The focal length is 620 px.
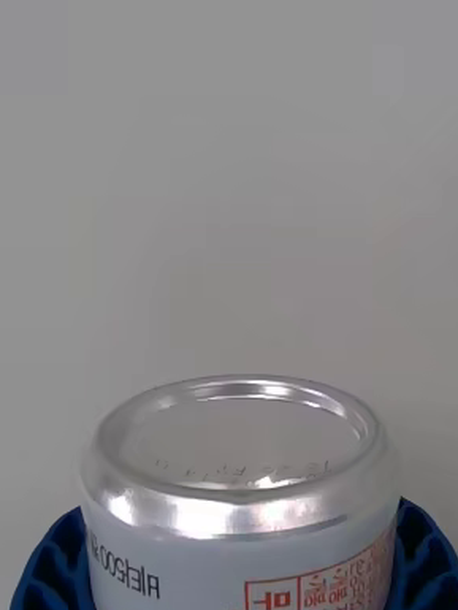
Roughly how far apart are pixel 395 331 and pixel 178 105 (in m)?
0.124

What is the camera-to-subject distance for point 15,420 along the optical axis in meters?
0.313

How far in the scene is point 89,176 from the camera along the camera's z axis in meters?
0.265

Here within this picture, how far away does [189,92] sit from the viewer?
0.241m

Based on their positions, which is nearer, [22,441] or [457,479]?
[457,479]

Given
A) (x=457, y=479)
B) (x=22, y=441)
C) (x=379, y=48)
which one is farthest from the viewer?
(x=22, y=441)

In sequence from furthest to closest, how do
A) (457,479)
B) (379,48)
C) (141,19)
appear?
(457,479) → (141,19) → (379,48)

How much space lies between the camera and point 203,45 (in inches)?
9.20

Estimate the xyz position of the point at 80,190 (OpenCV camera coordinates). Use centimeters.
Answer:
(-6.4, -4.9, 26.8)

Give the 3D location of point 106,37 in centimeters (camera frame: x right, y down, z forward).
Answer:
(-4.8, -10.5, 24.3)

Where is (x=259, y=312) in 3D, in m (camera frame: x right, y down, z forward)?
(0.013, 0.003, 0.260)

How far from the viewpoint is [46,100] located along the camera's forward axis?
258mm

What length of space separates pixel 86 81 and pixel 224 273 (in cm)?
9.6

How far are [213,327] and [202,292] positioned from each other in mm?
16

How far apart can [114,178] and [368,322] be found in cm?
12.1

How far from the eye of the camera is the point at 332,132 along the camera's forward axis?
0.752ft

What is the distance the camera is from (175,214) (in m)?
0.258

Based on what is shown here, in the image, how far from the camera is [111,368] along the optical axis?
288mm

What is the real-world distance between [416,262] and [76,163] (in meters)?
0.146

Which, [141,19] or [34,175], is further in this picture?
[34,175]

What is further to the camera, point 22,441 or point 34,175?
point 22,441

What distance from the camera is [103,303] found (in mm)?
280
